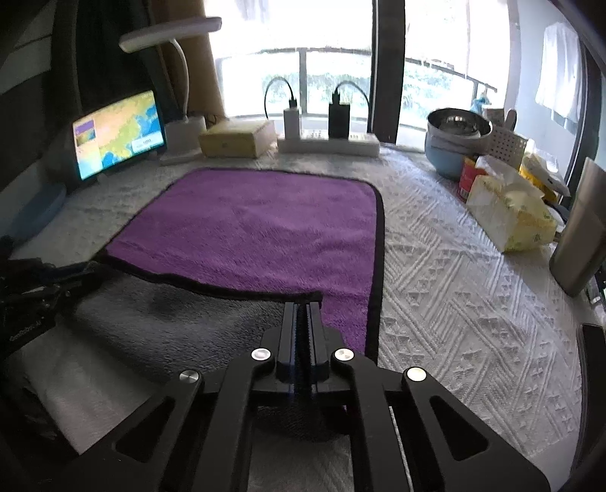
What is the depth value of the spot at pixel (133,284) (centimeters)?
Around 16cm
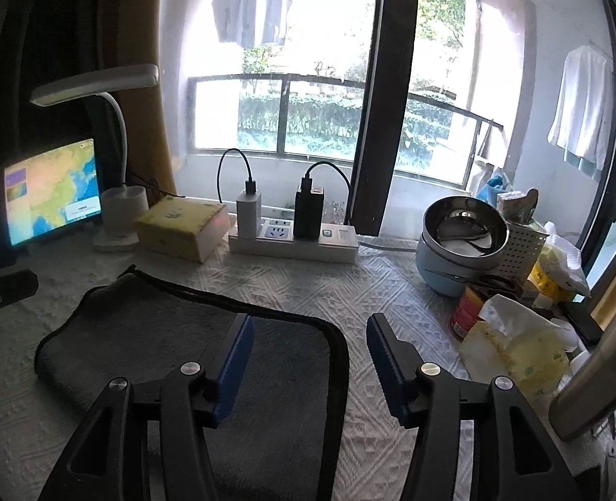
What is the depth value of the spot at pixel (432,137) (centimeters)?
Around 169cm
